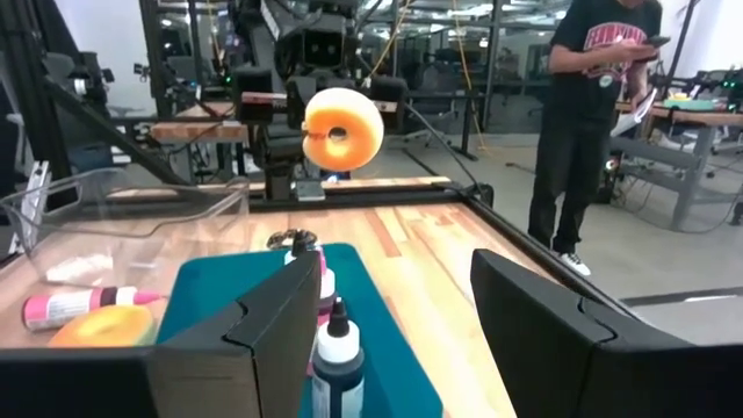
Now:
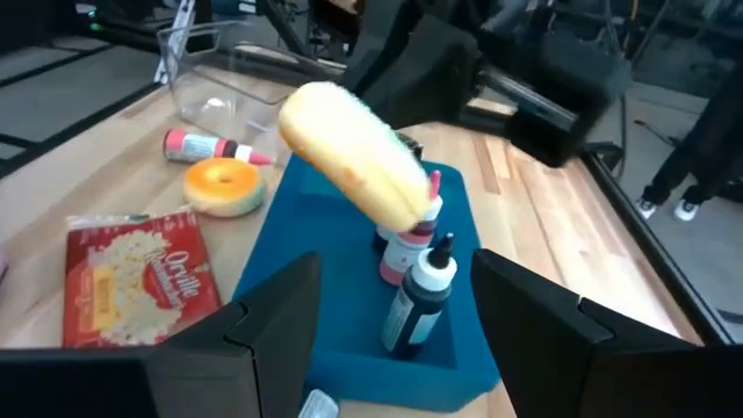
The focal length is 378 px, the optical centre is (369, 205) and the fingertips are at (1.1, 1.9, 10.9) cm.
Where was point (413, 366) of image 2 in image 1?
out of view
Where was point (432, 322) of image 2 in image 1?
[359, 398]
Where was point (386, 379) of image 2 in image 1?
out of view
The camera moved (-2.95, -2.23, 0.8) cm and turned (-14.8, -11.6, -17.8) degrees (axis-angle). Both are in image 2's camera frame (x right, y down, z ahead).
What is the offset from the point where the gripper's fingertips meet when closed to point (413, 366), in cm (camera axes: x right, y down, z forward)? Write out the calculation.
In image 1: out of view, so can't triangulate
Estimated depth: about 22.3 cm
Right of the camera = (x - centre x) * depth / focal length = (413 - 369) * 22.3 / 378 = 2.6 cm
Down from the camera = (y - centre y) * depth / focal length = (366 - 205) * 22.3 / 378 = 9.5 cm
From the fingertips = (right, down, depth) - fingertips = (2.6, 9.5, 22.3) - (1.1, 1.9, 10.9) = (1.5, 7.6, 11.4) cm
Would closing now pinch that exact spot? no
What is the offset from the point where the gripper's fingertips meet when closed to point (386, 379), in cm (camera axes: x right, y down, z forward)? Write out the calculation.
In image 1: out of view, so can't triangulate
Estimated depth: about 23.4 cm
Right of the camera = (x - centre x) * depth / focal length = (386 - 369) * 23.4 / 378 = 1.1 cm
Down from the camera = (y - centre y) * depth / focal length = (379 - 205) * 23.4 / 378 = 10.8 cm
From the fingertips = (right, down, depth) - fingertips = (1.1, 10.8, 23.4) - (1.1, 1.9, 10.9) = (0.0, 8.9, 12.5) cm
Would closing now pinch that exact spot? no
